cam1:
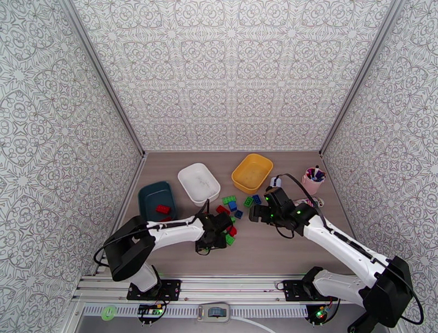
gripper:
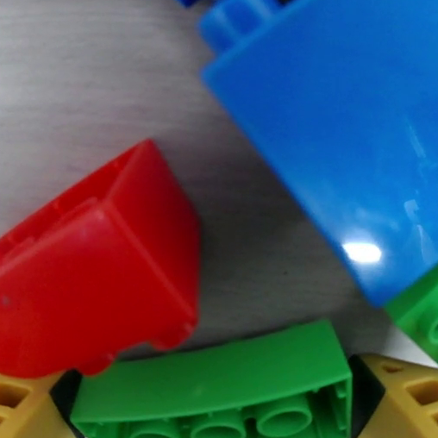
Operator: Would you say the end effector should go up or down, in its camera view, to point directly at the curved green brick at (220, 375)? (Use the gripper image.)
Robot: up
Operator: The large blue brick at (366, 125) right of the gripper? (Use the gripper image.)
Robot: yes
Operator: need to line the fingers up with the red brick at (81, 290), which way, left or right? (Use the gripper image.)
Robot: left
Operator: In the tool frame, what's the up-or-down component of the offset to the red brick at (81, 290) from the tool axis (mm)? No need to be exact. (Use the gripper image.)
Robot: 55 up
